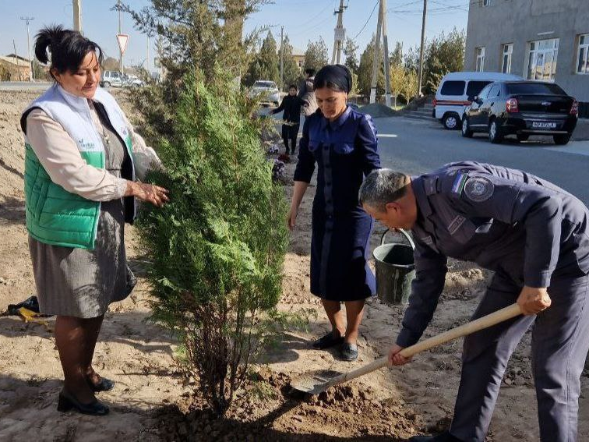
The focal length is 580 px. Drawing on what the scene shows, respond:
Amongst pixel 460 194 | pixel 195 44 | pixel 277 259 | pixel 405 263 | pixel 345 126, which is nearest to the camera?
pixel 460 194

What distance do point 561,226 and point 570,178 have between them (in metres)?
7.50

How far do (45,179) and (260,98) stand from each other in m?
1.22

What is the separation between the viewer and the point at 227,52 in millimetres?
5539

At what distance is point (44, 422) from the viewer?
2.80 m

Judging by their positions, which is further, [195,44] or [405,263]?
[195,44]

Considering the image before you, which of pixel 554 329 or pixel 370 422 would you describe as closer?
pixel 554 329

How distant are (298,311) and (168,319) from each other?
76.6 inches

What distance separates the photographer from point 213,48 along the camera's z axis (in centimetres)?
558

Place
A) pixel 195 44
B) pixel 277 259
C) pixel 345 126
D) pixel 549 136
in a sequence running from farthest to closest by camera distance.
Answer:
pixel 549 136 → pixel 195 44 → pixel 345 126 → pixel 277 259

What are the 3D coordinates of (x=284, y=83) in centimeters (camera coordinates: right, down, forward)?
(-100, -1413, 5942)

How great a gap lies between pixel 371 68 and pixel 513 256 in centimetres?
4141

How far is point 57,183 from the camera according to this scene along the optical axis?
249cm

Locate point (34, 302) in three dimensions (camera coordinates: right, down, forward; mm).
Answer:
(-1843, 580, 4135)

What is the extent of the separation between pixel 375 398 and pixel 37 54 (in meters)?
2.51

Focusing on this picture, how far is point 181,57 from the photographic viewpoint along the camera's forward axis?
18.3ft

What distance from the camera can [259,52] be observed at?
6.26 metres

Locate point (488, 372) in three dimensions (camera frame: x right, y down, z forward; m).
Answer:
(0.86, 0.68, 2.58)

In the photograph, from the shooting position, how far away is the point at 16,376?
3.28 m

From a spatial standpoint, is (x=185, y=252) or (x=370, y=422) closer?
(x=185, y=252)

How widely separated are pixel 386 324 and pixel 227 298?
2099 mm

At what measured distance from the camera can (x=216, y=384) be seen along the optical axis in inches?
111

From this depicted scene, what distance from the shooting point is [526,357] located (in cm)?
382
